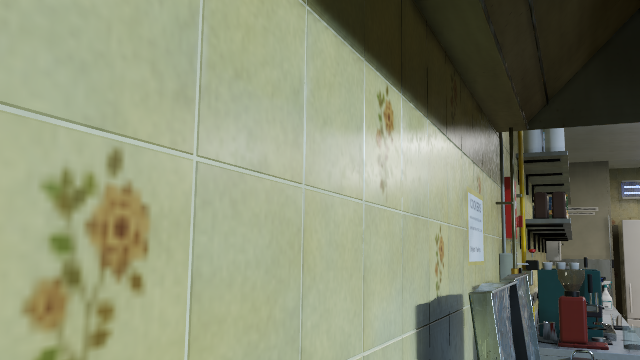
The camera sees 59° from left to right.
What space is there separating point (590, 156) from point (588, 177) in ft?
1.459

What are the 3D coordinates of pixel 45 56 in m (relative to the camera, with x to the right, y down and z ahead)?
(-0.168, -0.076, 0.349)

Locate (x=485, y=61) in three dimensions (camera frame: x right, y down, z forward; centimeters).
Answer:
(45.7, -32.7, 157.2)

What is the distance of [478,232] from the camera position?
1897 millimetres

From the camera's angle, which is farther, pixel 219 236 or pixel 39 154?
pixel 219 236

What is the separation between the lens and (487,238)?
82.89 inches

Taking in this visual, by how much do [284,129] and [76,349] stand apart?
0.342 meters

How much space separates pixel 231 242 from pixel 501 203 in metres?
1.990

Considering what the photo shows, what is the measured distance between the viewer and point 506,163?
2.834 m

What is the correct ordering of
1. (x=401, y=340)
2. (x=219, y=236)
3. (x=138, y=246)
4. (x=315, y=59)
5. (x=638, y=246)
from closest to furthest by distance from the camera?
(x=138, y=246)
(x=219, y=236)
(x=315, y=59)
(x=401, y=340)
(x=638, y=246)

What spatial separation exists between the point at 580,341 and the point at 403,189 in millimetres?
2517

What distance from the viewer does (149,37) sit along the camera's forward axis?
43.7 centimetres

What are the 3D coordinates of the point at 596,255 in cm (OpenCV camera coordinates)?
(335.5, 91.6, 690.3)

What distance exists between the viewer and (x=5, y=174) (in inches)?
12.64

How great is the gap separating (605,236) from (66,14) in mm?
7502

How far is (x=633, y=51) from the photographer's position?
7.506 feet

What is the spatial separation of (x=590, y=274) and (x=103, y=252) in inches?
137.93

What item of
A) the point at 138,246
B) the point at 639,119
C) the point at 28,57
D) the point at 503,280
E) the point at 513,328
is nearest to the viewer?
the point at 28,57

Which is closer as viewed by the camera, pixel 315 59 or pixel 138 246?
pixel 138 246

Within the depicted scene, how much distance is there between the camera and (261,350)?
57.3 cm

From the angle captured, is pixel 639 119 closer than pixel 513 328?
No

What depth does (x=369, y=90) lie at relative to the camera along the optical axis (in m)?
0.918

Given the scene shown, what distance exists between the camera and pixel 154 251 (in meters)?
0.433
